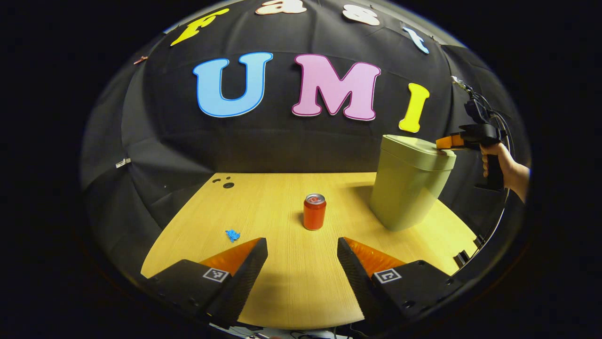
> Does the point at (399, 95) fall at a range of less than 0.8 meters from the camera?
yes
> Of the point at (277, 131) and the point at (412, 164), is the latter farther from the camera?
no
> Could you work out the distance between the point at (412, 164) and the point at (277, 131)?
Roughly 0.505 meters in a straight line.
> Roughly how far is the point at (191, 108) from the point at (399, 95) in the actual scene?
It comes to 0.913 meters.
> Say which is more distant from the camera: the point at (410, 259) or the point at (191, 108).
My answer is the point at (191, 108).
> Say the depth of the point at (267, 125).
0.572 meters from the camera.
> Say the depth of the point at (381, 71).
Approximately 0.416 meters.
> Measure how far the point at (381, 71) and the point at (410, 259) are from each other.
Around 0.759 meters, point to point.
